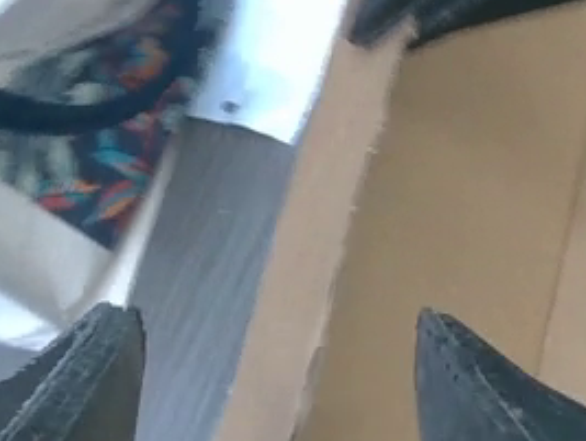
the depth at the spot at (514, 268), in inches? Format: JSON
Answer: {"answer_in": 15.5}
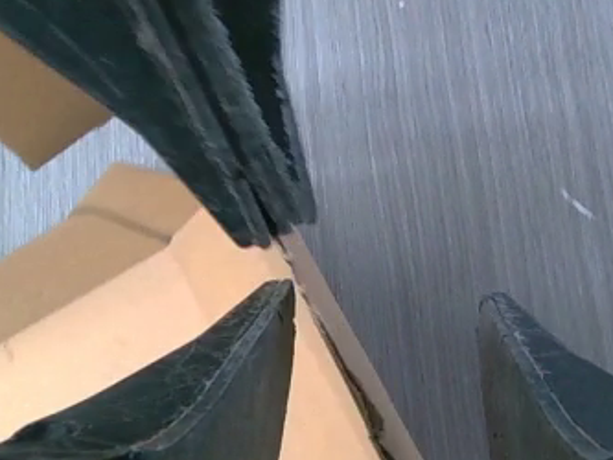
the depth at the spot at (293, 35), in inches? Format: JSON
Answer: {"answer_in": 17.3}
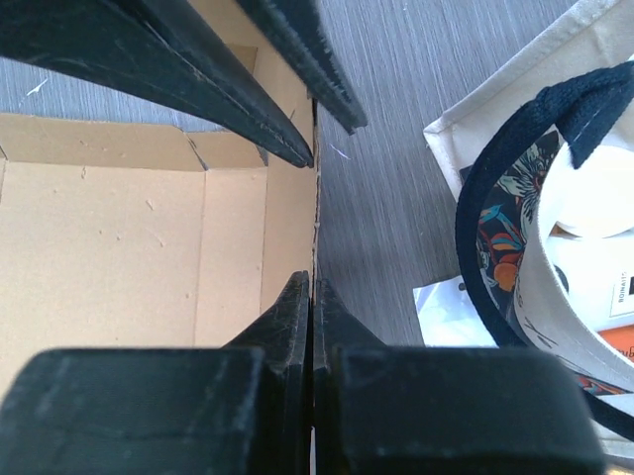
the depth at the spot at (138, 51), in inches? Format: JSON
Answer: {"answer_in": 2.8}
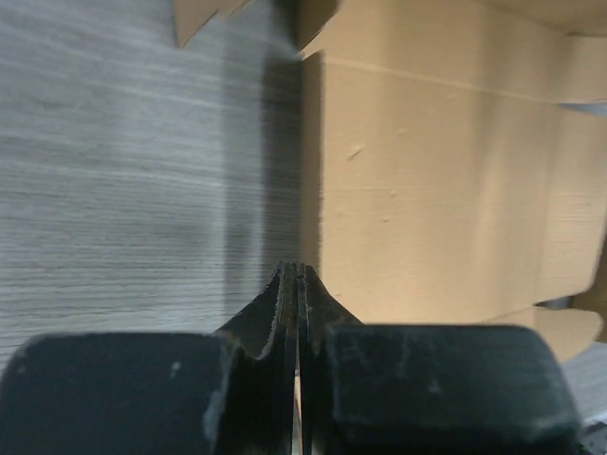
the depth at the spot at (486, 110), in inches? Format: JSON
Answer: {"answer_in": 10.8}
